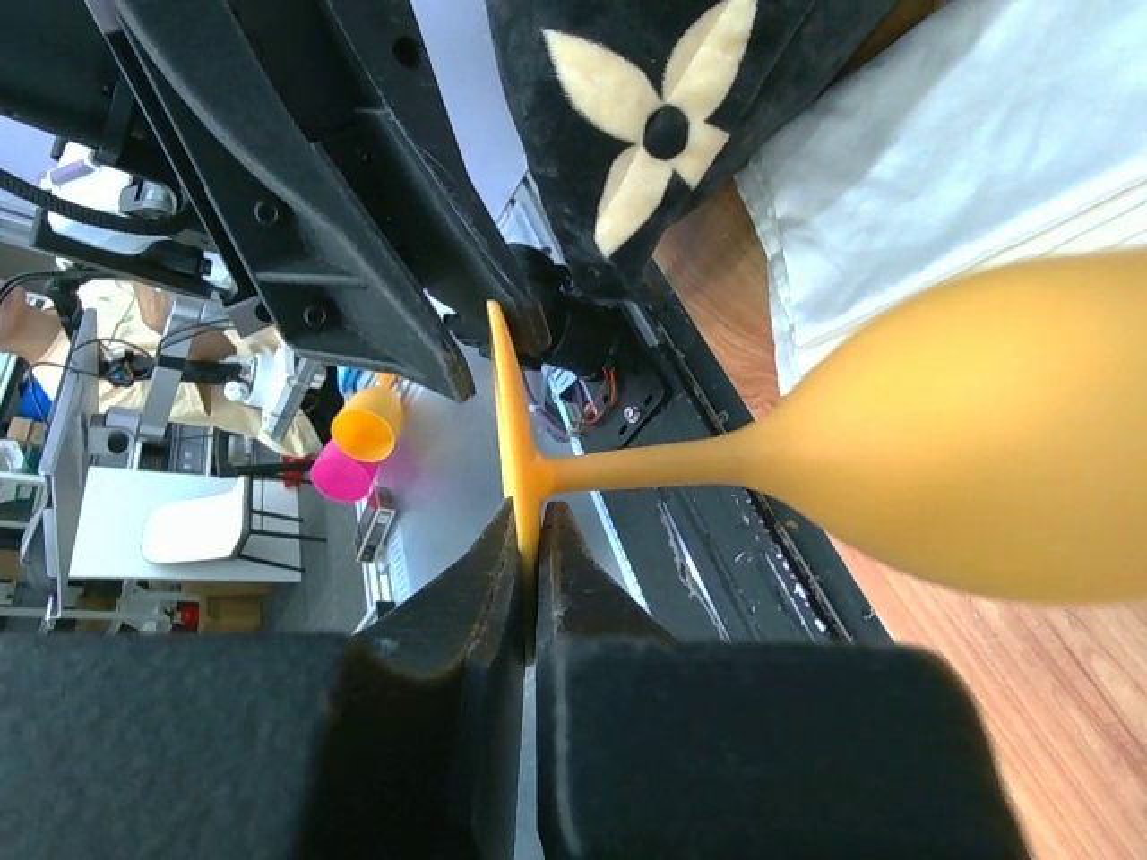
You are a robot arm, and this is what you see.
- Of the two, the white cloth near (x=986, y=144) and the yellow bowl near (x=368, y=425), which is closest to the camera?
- The white cloth.
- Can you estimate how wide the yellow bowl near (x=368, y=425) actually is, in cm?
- 10.3 cm.
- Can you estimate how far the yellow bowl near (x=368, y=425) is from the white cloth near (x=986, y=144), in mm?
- 754 mm.
